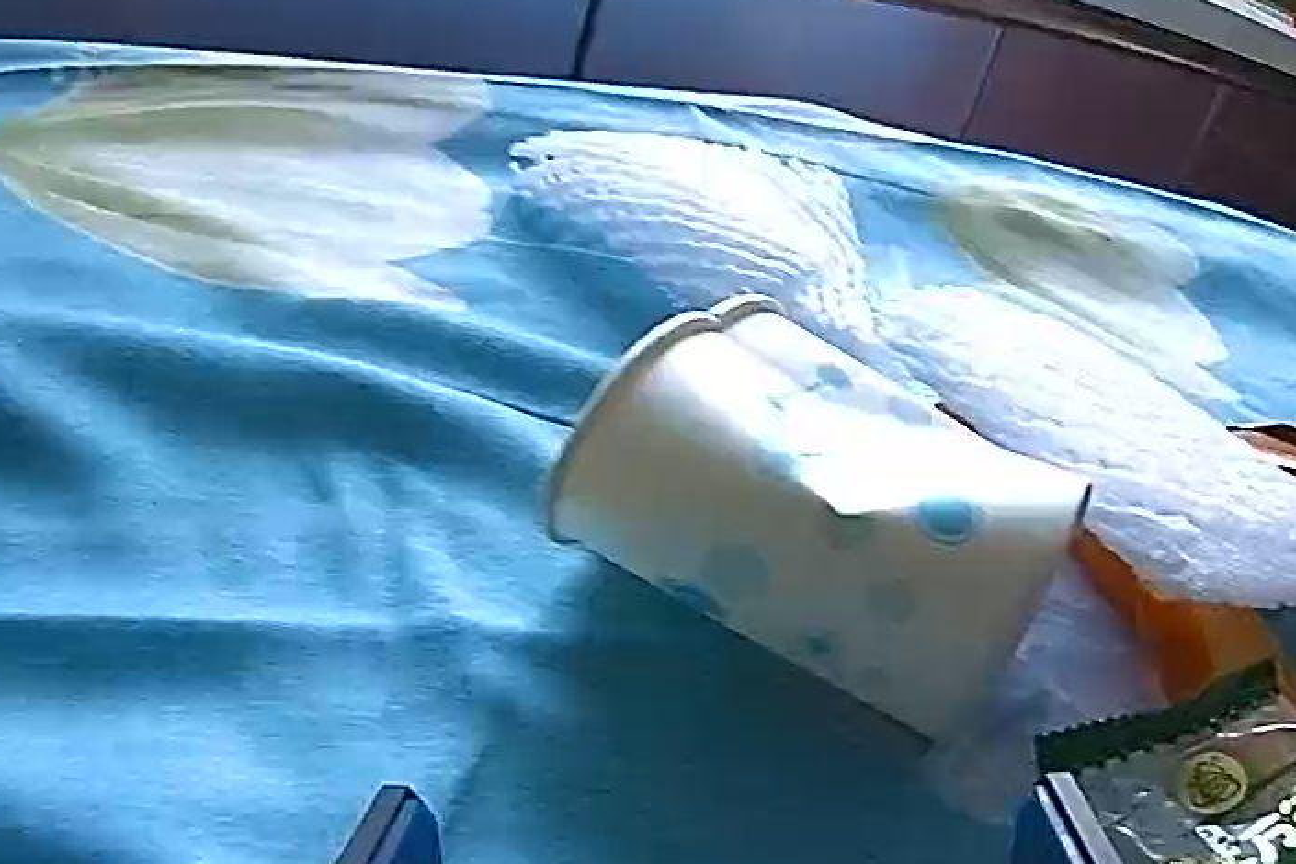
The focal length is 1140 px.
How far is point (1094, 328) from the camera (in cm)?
38.1
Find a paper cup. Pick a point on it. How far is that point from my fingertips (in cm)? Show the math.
Where the fingertips would meet: pixel (719, 809), depth ≈ 13.1 cm
Paper cup: pixel (734, 466), depth ≈ 17.5 cm
Forward = object depth - fingertip depth = 17.5 - 13.1 = 4.4 cm
Right of the fingertips ≈ 0.2 cm
Down from the fingertips ≈ -4.2 cm
Straight-line distance = √(forward² + right² + down²) = √(4.4² + 0.2² + (-4.2)²) = 6.1 cm
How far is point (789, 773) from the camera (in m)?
0.19
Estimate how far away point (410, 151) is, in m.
0.33
